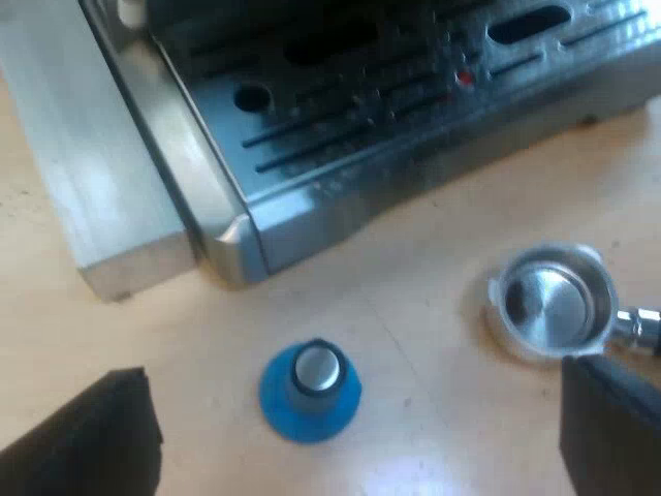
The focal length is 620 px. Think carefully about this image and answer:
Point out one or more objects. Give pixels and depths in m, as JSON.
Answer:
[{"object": "desk", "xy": [434, 238], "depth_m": 0.361}, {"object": "metal holder", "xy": [547, 305], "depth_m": 0.329}, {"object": "blue tamper", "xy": [310, 388], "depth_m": 0.253}]

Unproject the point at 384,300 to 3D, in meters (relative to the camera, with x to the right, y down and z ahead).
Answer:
(0.025, 0.020, 0.344)

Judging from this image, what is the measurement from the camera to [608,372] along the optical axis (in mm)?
105

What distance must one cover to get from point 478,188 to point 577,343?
11.0cm

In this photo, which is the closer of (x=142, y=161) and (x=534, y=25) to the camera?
(x=142, y=161)

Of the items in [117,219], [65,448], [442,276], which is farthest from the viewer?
[442,276]

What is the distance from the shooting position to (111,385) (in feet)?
0.350

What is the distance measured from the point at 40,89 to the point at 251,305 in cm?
15.2

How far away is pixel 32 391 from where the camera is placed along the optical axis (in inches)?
12.14

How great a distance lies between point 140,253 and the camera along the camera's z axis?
30.0 cm

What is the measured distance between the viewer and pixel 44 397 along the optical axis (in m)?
0.308

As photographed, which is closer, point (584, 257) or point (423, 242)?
point (584, 257)

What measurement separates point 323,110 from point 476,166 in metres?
0.112

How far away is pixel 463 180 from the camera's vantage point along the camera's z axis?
0.378m

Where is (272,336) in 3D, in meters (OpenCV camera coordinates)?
(-0.035, 0.038, 0.330)

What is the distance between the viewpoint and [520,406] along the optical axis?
329mm

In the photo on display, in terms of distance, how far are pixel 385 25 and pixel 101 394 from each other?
29.5 centimetres

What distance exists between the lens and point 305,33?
0.340m
